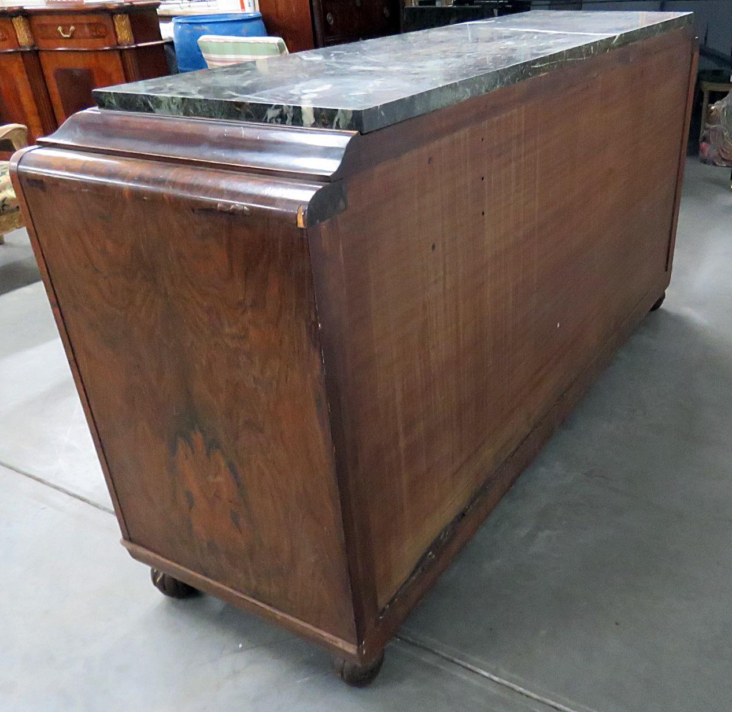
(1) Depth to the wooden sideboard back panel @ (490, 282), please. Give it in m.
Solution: 2.79 m
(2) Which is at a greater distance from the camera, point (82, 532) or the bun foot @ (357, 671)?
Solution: point (82, 532)
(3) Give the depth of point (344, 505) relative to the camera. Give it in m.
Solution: 2.40 m
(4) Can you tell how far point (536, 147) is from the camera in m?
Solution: 2.86 m
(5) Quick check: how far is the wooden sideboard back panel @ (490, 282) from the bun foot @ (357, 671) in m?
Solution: 0.96 m
